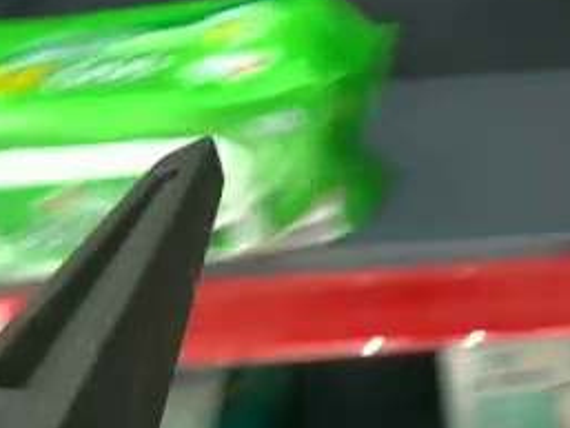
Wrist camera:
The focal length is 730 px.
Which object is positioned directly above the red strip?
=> The green package
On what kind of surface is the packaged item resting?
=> It is resting on a grey shelf with a coloured front edge.
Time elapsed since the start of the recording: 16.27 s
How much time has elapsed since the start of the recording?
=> 16.27 s
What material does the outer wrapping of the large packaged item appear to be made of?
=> Glossy, flexible plastic
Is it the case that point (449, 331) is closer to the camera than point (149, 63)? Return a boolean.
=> false
